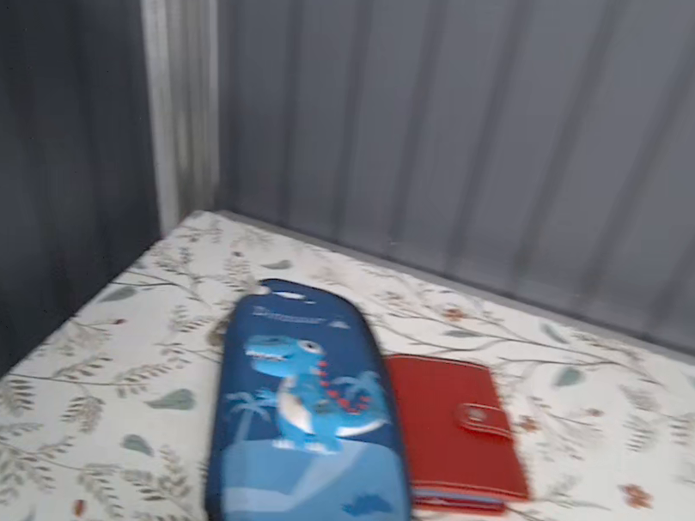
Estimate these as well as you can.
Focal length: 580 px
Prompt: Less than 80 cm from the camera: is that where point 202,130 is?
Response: Yes.

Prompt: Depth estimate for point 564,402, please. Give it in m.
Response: 0.415 m.

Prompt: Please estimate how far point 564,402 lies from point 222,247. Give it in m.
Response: 0.298 m.

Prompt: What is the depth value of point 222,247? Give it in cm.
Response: 51.0 cm.

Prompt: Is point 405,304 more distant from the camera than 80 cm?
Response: No.

